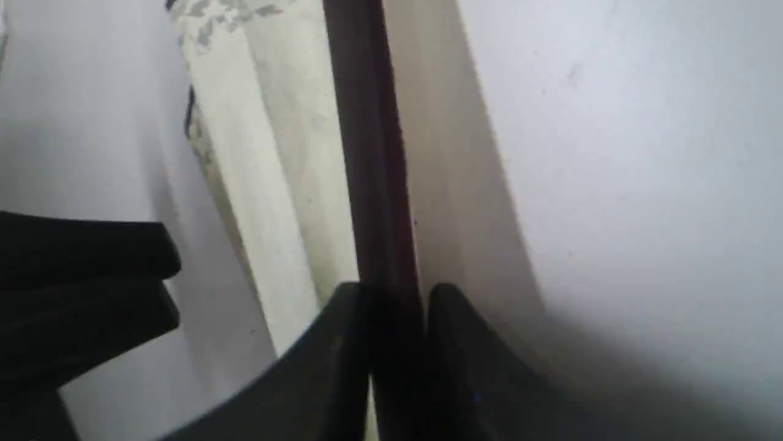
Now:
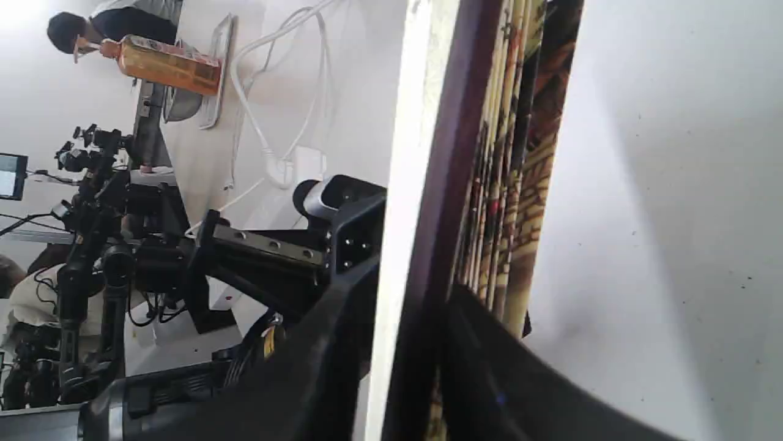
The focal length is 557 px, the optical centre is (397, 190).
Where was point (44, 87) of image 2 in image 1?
out of view
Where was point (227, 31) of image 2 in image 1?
out of view
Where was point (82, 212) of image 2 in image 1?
out of view
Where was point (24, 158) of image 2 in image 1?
out of view
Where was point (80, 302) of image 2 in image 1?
out of view
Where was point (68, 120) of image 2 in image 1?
out of view
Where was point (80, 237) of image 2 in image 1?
out of view
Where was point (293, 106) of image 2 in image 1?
out of view
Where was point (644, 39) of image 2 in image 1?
out of view
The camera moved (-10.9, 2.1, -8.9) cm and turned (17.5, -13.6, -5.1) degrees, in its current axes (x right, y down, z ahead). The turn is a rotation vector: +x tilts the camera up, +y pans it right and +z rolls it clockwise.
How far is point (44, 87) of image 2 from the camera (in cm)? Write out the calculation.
Match in image 1: out of view, so can't triangulate
Depth ≈ 326.3 cm
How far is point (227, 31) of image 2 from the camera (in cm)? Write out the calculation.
Match in image 1: out of view, so can't triangulate
Depth ≈ 127.2 cm
